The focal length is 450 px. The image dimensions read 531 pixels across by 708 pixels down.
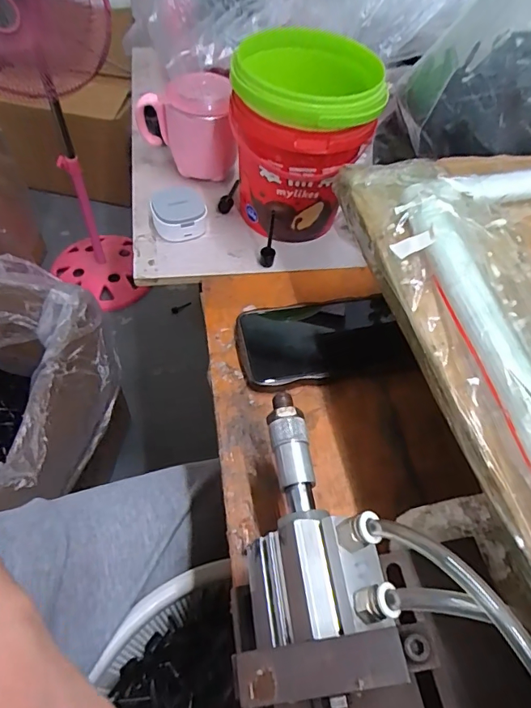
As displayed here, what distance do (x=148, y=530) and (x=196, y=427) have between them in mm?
743

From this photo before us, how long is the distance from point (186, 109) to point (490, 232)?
325 mm

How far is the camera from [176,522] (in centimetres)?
46.6

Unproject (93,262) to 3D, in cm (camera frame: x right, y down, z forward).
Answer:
(-51.2, -27.1, 135.2)

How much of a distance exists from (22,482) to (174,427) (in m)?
0.63

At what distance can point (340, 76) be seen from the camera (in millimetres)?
429

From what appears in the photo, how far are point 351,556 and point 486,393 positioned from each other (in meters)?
0.10

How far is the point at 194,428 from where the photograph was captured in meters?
1.19

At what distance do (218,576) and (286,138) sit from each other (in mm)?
417

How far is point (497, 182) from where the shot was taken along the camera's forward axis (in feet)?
1.03

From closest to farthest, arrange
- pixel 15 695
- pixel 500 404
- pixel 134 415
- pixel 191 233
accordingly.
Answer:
pixel 15 695, pixel 500 404, pixel 191 233, pixel 134 415

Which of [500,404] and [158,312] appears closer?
[500,404]

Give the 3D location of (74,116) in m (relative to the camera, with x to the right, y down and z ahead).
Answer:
(-0.537, -0.670, 1.281)

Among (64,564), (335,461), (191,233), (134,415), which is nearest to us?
(335,461)

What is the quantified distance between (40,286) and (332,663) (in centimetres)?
70.9

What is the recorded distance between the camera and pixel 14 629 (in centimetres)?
20.4

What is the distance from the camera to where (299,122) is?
1.198 ft

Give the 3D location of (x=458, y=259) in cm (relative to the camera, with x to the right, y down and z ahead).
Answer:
(11.2, -5.5, 26.3)

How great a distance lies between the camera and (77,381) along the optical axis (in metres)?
0.68

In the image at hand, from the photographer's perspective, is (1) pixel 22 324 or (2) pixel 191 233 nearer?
(2) pixel 191 233

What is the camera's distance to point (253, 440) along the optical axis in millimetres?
351

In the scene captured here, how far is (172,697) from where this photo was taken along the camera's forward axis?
39.7 cm

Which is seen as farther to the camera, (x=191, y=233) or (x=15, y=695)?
(x=191, y=233)
